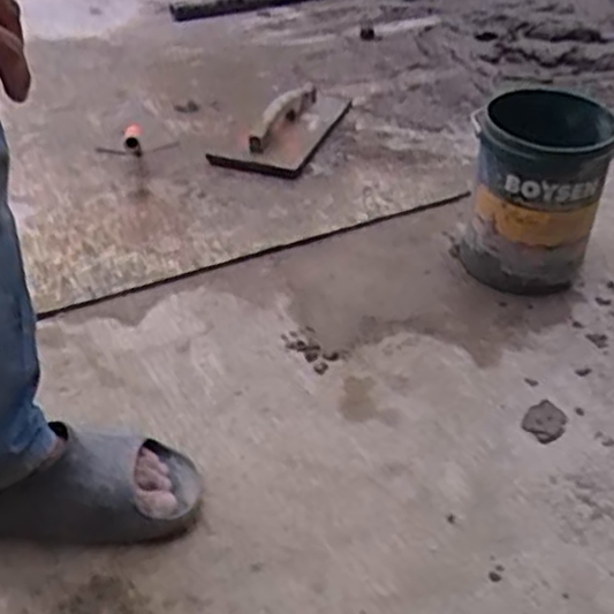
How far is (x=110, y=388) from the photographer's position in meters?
0.937

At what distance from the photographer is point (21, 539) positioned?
75.9 centimetres

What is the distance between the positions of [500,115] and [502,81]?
0.639 metres

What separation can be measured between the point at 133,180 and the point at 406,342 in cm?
54.0

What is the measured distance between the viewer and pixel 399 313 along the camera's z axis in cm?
104.7

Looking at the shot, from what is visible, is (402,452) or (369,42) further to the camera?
(369,42)

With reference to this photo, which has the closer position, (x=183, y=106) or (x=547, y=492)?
(x=547, y=492)

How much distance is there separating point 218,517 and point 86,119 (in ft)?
2.878

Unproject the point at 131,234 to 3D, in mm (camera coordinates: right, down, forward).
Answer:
(-243, -100, 1181)

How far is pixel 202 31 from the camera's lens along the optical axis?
5.824ft

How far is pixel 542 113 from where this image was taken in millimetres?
1056

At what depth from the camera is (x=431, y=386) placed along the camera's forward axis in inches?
36.96

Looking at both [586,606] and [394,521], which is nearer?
[586,606]

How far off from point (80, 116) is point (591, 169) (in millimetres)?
872

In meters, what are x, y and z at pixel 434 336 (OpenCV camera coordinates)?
(0.159, 0.037, 1.013)

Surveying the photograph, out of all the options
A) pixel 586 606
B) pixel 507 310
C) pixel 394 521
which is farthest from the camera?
pixel 507 310

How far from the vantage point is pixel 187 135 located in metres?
1.398

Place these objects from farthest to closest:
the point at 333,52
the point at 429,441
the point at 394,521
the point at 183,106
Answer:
the point at 333,52 → the point at 183,106 → the point at 429,441 → the point at 394,521

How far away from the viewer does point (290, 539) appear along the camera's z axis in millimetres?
769

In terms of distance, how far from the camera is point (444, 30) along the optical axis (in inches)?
66.77

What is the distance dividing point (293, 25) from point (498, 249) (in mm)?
947

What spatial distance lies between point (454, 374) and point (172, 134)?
70.2cm

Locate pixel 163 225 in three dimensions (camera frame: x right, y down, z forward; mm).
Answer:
(-203, -115, 1197)
